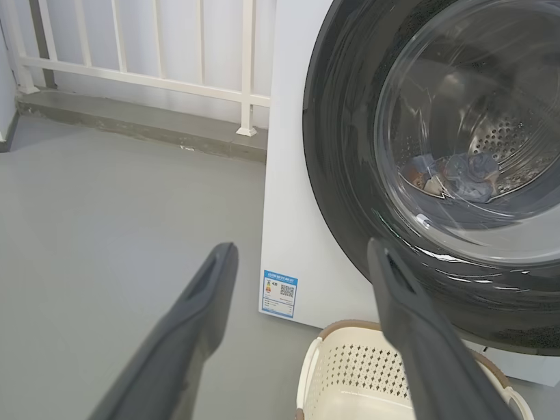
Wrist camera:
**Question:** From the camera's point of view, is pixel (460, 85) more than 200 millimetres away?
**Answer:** Yes.

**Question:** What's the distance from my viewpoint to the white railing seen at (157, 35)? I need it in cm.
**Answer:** Roughly 113.9 centimetres from the viewpoint.

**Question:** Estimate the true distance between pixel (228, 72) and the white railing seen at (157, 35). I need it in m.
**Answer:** Straight line: 0.269 metres.

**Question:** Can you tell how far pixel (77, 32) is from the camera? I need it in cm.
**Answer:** I'd say 125.3 centimetres.

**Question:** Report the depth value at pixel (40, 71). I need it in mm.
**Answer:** Depth: 1419 millimetres.

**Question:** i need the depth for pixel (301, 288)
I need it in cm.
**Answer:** Estimated at 61.6 centimetres.

